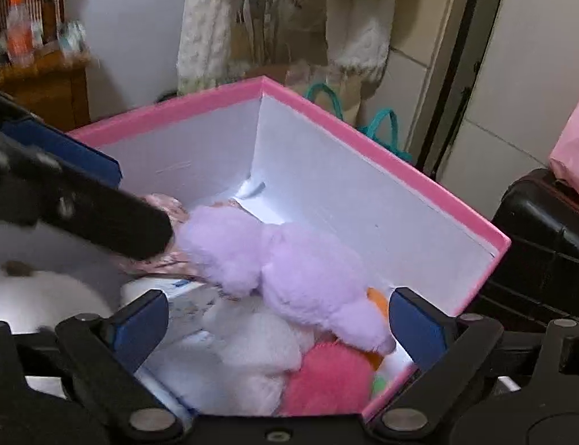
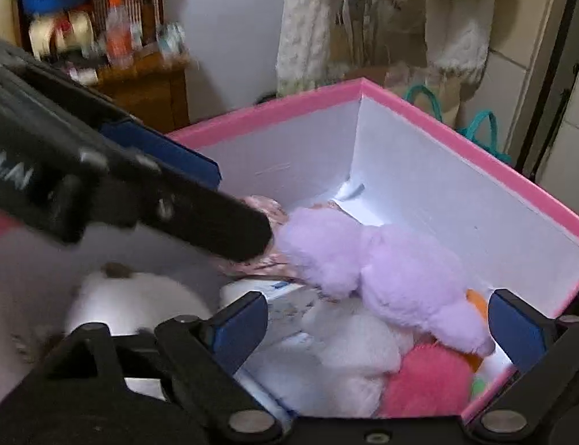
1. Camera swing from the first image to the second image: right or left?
left
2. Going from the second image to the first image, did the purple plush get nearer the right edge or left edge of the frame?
left edge
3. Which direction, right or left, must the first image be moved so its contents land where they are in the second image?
right
